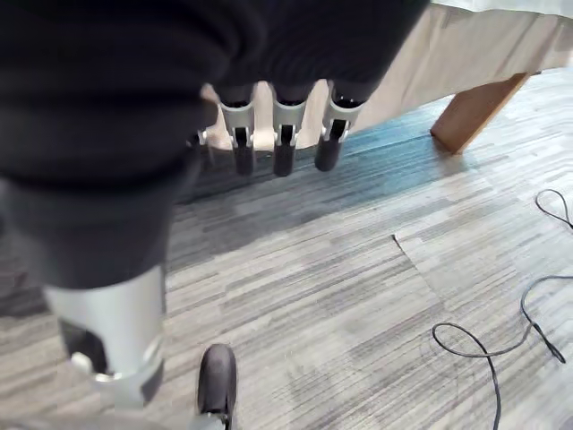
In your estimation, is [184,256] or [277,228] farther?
[277,228]

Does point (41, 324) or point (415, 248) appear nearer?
point (41, 324)

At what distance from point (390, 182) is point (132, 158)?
981 mm

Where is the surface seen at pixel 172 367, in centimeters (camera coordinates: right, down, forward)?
(-21.4, 27.1, 55.7)

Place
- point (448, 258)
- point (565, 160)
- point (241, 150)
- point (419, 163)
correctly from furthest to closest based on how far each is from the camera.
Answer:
point (565, 160), point (419, 163), point (448, 258), point (241, 150)

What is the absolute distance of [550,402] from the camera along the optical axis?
606 mm

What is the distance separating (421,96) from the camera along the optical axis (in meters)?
0.64

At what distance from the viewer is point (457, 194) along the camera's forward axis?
0.95m

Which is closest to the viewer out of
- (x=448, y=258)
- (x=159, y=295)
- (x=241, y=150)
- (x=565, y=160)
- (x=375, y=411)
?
(x=159, y=295)

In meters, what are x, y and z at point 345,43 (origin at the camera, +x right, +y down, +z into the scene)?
(0.017, -0.051, 0.076)

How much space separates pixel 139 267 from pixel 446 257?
88.3cm

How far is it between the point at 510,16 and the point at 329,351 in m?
0.81

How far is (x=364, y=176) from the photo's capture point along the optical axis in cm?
94.5

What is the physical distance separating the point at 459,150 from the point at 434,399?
89.1 cm

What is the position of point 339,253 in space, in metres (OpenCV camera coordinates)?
(0.160, 0.060, 0.757)

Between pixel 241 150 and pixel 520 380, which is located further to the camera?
pixel 520 380

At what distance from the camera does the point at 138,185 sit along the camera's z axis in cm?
6.4

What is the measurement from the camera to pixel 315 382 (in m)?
0.58

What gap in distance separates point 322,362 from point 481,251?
59.0 centimetres

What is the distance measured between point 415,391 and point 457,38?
725mm

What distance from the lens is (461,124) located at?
1.03m

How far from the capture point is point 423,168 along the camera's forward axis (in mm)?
1002

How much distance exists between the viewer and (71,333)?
0.269 feet
